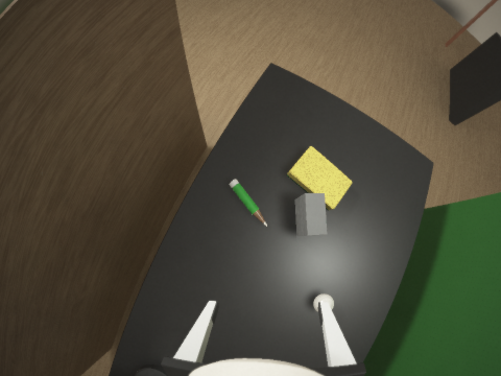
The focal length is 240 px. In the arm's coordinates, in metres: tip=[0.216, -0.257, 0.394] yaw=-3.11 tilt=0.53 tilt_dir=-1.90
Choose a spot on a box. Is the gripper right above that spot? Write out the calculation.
Box: pixel (311, 214)
Spot straight below the gripper: (245, 260)
Gap right in the image ≈ 0.107 m
Gap up in the image ≈ 0.080 m
Image right, in the arm's axes = (cos(yaw), sin(yaw)) = (cos(-3.11), sin(-3.11)) = (-1.000, -0.032)
Image up, in the arm's axes = (-sin(yaw), cos(yaw)) = (0.032, -1.000)
Move = gap right × image right + gap up × image up = 0.107 × (-1.000, -0.032) + 0.080 × (0.032, -1.000) = (-0.104, -0.083) m
Goal = tip + move = (0.216, -0.257) + (-0.104, -0.083) = (0.112, -0.340) m
Distance to move = √((-0.104)² + (-0.083)²) = 0.133 m
Lined up (within 0.02 m)? 0.133 ≥ 0.02, so no
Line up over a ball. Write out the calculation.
Ball: pixel (324, 299)
Spot straight below the gripper: (245, 260)
Gap right in the image ≈ 0.142 m
Gap up in the image ≈ -0.076 m
Image right, in the arm's axes = (cos(yaw), sin(yaw)) = (cos(-3.11), sin(-3.11)) = (-1.000, -0.032)
Image up, in the arm's axes = (-sin(yaw), cos(yaw)) = (0.032, -1.000)
Move = gap right × image right + gap up × image up = 0.142 × (-1.000, -0.032) + (-0.076) × (0.032, -1.000) = (-0.144, 0.071) m
Goal = tip + move = (0.216, -0.257) + (-0.144, 0.071) = (0.072, -0.186) m
Distance to move = √((-0.144)² + 0.071²) = 0.161 m
Lined up before the move (within 0.02 m)? 0.161 ≥ 0.02, so no
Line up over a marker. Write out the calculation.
Marker: pixel (246, 200)
Spot straight below the gripper: (245, 260)
Gap right in the image ≈ 0.002 m
Gap up in the image ≈ 0.111 m
Image right, in the arm's axes = (cos(yaw), sin(yaw)) = (cos(-3.11), sin(-3.11)) = (-1.000, -0.032)
Image up, in the arm's axes = (-sin(yaw), cos(yaw)) = (0.032, -1.000)
Move = gap right × image right + gap up × image up = 0.002 × (-1.000, -0.032) + 0.111 × (0.032, -1.000) = (0.002, -0.111) m
Goal = tip + move = (0.216, -0.257) + (0.002, -0.111) = (0.218, -0.368) m
Distance to move = √(0.002² + (-0.111)²) = 0.111 m
Lined up before the move (within 0.02 m)? 0.111 ≥ 0.02, so no
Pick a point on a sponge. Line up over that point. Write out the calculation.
Sponge: pixel (319, 178)
Spot straight below the gripper: (245, 260)
Gap right in the image ≈ 0.140 m
Gap up in the image ≈ 0.154 m
Image right, in the arm's axes = (cos(yaw), sin(yaw)) = (cos(-3.11), sin(-3.11)) = (-1.000, -0.032)
Image up, in the arm's axes = (-sin(yaw), cos(yaw)) = (0.032, -1.000)
Move = gap right × image right + gap up × image up = 0.140 × (-1.000, -0.032) + 0.154 × (0.032, -1.000) = (-0.135, -0.158) m
Goal = tip + move = (0.216, -0.257) + (-0.135, -0.158) = (0.081, -0.415) m
Distance to move = √((-0.135)² + (-0.158)²) = 0.208 m
Lined up before the move (within 0.02 m)? 0.208 ≥ 0.02, so no
